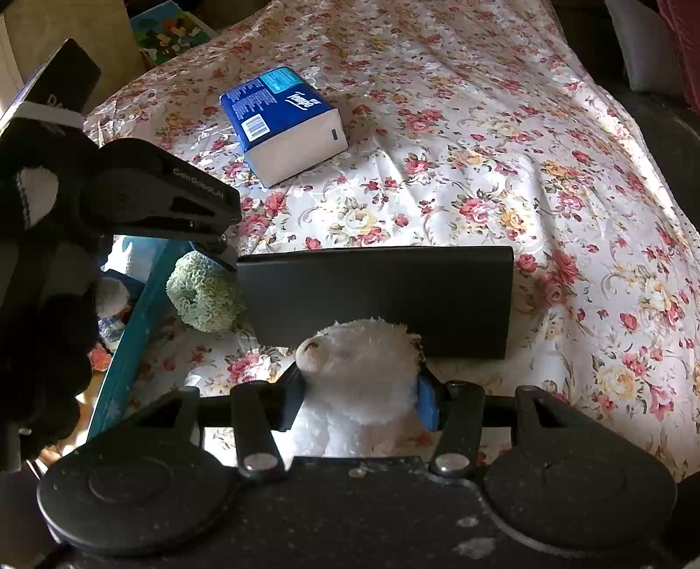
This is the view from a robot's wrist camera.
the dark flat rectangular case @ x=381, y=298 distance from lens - 18 cm
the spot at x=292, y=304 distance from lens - 20 cm
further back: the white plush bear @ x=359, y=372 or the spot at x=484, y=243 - the spot at x=484, y=243
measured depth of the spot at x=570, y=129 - 30 cm
